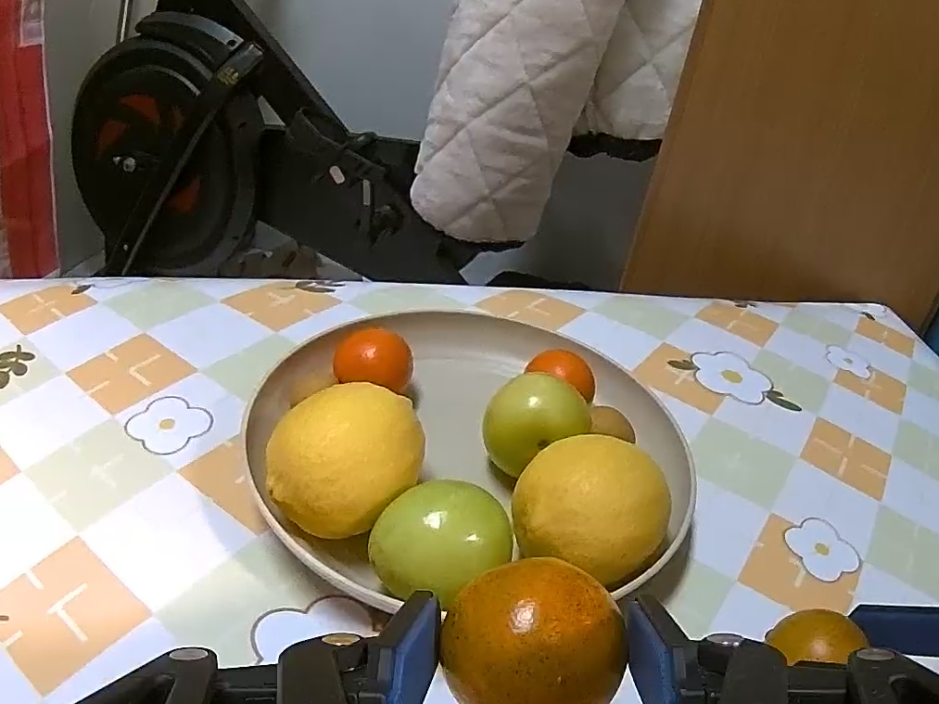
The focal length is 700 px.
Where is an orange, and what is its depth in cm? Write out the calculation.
Position in the image: (533, 644)
Edge pixels: (448, 683), (619, 614)
Apparent span = sqrt((619 - 448)**2 + (683 - 614)**2) = 184 px
True span ~ 3.9 cm
Distance = focal length * true span / apparent span = 700 * 3.9 / 184 = 14.8 cm
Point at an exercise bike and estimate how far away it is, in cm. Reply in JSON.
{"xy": [177, 158], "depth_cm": 99.8}
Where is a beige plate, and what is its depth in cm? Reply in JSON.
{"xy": [465, 355], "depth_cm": 36.6}
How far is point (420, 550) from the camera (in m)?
0.226
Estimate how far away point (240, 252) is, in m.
1.155
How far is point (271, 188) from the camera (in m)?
1.076
